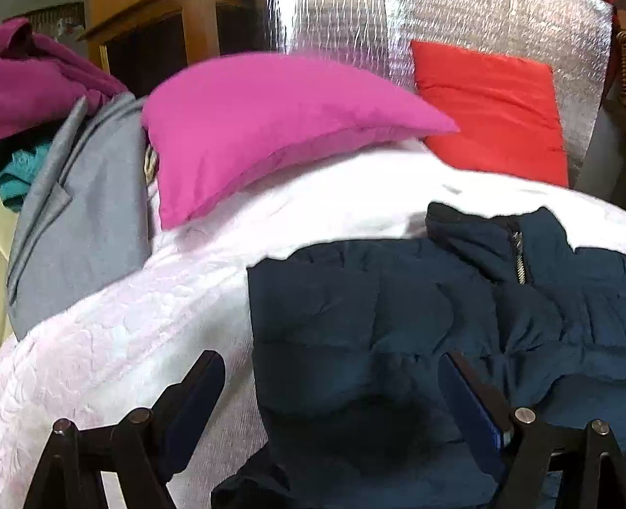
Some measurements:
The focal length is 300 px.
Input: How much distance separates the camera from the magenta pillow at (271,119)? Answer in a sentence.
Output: Along the camera's viewing axis, the magenta pillow at (271,119) is 285 mm out.
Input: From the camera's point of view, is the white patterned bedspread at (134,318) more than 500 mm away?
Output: no
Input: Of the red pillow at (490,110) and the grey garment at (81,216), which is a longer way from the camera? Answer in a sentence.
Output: Comparing the grey garment at (81,216) and the red pillow at (490,110), the more distant object is the red pillow.
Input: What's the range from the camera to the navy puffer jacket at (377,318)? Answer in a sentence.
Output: The distance between the lens and the navy puffer jacket at (377,318) is 175 mm.
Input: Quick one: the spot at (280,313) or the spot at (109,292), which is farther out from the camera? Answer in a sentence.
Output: Depth comparison of the spot at (109,292) and the spot at (280,313): the farther is the spot at (109,292).
